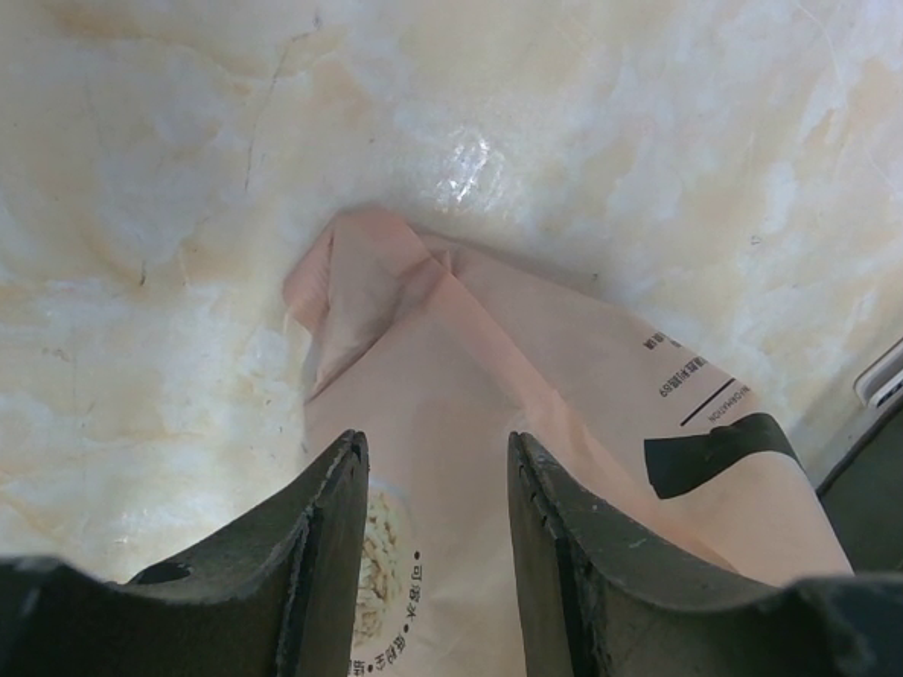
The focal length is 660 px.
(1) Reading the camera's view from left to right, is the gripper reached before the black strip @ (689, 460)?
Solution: Yes
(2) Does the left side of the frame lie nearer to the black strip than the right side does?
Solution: No
